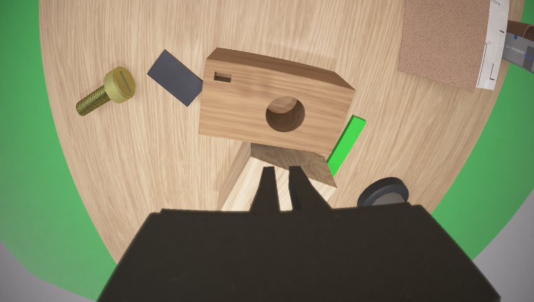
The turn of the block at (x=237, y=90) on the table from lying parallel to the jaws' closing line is 12°.
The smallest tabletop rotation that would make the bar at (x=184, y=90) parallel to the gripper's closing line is 46°.
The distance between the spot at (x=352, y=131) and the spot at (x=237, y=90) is 6 in.
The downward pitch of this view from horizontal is 56°.
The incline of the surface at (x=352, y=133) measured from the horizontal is 0°.
